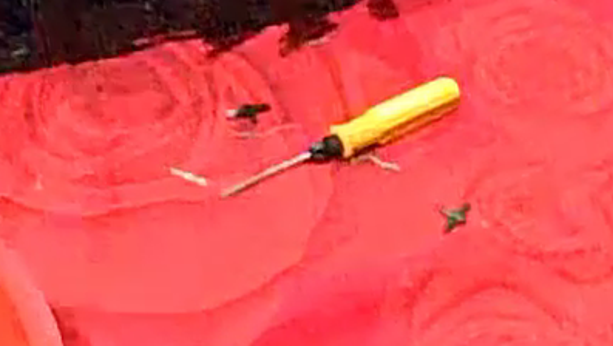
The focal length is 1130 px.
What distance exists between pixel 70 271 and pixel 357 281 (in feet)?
0.377

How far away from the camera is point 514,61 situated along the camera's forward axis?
0.570m

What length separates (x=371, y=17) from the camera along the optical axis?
0.590m

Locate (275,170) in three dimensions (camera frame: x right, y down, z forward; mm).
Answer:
(-14, -1, 504)

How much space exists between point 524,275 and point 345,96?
0.128m

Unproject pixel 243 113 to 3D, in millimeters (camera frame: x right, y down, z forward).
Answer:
(-30, -28, 531)

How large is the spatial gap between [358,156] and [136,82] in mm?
113

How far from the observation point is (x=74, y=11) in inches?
21.02

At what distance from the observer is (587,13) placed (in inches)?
23.82

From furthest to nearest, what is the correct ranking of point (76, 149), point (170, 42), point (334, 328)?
1. point (170, 42)
2. point (76, 149)
3. point (334, 328)

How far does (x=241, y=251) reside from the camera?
0.466m

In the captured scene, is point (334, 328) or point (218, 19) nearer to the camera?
point (334, 328)

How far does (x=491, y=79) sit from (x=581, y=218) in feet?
0.299

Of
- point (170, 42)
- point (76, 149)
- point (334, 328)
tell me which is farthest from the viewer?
point (170, 42)

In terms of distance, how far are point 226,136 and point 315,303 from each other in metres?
0.106

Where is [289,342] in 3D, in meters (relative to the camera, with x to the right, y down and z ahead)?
(-0.007, 0.064, 0.430)

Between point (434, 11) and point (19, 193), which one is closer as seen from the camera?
point (19, 193)

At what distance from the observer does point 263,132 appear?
0.522 meters

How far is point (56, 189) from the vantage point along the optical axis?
1.578 feet

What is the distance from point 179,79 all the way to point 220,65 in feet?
0.072

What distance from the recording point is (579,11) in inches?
23.86

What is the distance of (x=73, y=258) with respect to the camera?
1.485 feet

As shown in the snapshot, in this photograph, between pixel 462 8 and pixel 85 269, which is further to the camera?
pixel 462 8
